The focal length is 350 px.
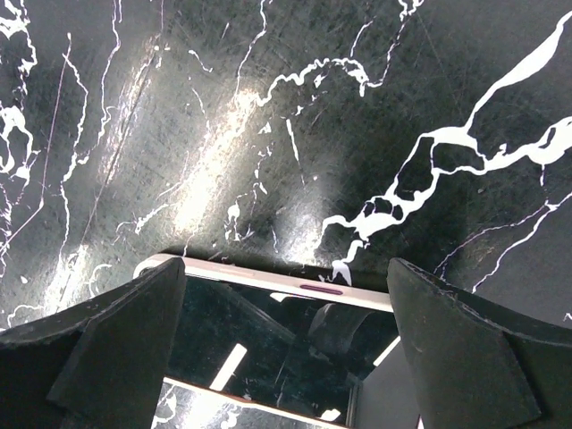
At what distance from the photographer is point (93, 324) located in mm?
80

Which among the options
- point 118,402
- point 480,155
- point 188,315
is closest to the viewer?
point 118,402

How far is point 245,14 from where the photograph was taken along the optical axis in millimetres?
138

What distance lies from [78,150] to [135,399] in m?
0.137

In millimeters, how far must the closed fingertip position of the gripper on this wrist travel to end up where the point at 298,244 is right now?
15

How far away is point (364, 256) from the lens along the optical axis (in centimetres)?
15.4

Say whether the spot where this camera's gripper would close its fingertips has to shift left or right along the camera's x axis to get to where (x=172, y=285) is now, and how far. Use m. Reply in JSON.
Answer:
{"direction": "left", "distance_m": 0.042}

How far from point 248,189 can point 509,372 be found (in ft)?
0.395

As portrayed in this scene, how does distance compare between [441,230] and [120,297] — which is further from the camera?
[441,230]

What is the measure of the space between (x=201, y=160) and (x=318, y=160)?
56 millimetres

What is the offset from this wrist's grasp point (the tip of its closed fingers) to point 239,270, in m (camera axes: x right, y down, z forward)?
(-0.022, 0.005, 0.016)

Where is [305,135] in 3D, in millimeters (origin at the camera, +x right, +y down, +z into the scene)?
(7, -35, 146)

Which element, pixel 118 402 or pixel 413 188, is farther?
pixel 413 188

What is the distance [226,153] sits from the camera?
158 millimetres

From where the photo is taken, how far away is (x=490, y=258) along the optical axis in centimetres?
13.9

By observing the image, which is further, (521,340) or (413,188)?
(413,188)

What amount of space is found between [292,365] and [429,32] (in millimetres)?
153

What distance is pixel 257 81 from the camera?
145 mm

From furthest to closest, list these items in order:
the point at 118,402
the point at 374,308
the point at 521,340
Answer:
the point at 374,308 → the point at 118,402 → the point at 521,340

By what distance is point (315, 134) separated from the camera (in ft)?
0.474

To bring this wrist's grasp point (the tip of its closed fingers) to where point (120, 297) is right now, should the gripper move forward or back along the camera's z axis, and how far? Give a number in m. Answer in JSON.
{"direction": "back", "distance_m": 0.050}

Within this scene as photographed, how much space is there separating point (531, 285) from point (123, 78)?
0.198 metres

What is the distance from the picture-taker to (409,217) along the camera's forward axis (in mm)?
144

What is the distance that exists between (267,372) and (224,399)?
0.034 meters

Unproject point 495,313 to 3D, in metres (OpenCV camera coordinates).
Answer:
(0.050, 0.023, 0.085)

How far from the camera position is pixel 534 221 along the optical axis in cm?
13.1

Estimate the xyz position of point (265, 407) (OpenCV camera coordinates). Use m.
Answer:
(-0.012, 0.099, 0.181)
